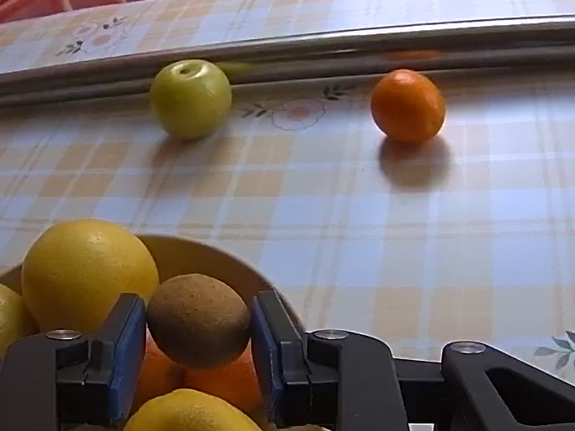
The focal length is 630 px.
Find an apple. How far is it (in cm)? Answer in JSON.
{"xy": [191, 98], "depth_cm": 34.8}
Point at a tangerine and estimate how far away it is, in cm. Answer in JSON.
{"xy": [408, 104], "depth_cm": 29.4}
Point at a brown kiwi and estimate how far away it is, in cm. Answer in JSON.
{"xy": [200, 315], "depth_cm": 13.4}
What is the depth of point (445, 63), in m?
0.331
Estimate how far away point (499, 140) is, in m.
0.289
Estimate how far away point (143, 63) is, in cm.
40.9
